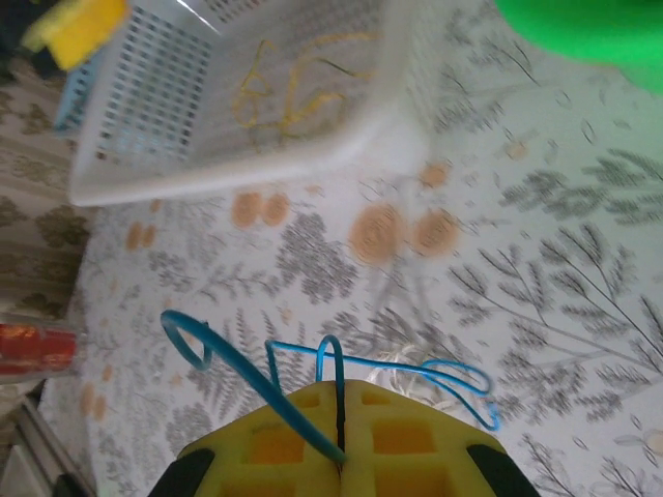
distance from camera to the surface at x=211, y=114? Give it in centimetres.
about 42.5 cm

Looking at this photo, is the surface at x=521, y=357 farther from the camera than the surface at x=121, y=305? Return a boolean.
false

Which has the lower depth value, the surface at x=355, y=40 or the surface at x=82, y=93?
the surface at x=355, y=40

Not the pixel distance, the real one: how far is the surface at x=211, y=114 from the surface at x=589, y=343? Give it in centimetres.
about 39.2 cm

